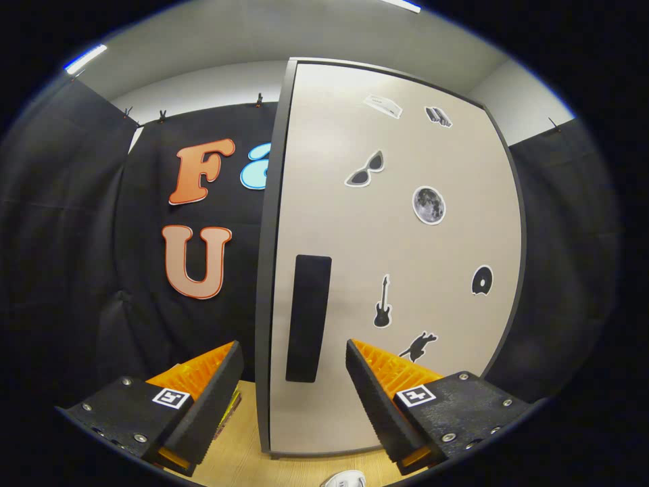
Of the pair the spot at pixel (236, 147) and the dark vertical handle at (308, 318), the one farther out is the spot at pixel (236, 147).
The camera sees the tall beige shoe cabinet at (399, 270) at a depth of 21.9 centimeters.
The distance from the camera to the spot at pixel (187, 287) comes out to 69.3 centimeters.
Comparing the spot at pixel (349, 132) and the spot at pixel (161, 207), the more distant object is the spot at pixel (161, 207).
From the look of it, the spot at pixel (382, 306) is 21.6 centimeters from the camera.
